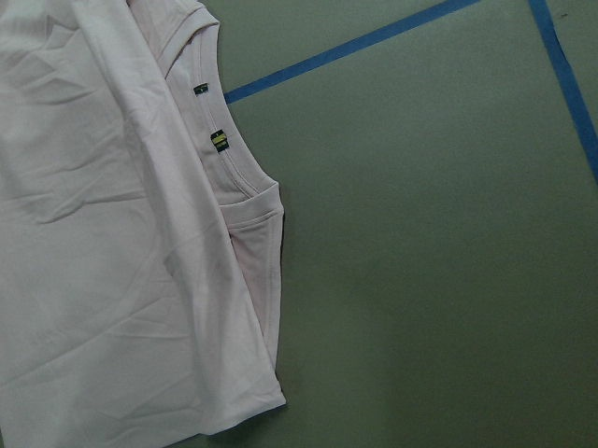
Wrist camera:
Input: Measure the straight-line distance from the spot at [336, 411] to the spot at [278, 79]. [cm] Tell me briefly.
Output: Roughly 25.7 centimeters in a straight line.
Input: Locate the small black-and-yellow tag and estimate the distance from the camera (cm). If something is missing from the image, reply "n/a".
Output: [220, 140], 35.6 centimeters
